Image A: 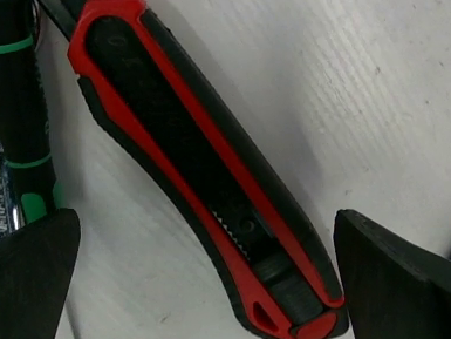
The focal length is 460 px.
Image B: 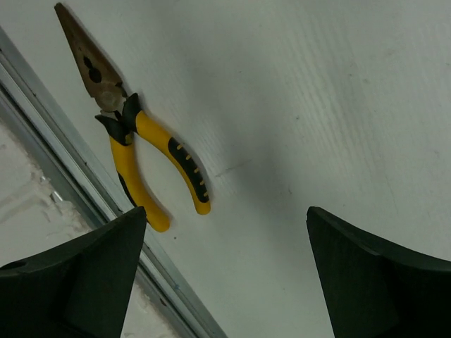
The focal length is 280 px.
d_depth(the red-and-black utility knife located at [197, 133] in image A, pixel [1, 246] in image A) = 2.9 cm
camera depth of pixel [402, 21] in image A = 14.3 cm
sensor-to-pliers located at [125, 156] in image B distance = 19.1 cm
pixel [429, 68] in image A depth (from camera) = 15.0 cm
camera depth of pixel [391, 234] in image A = 11.6 cm
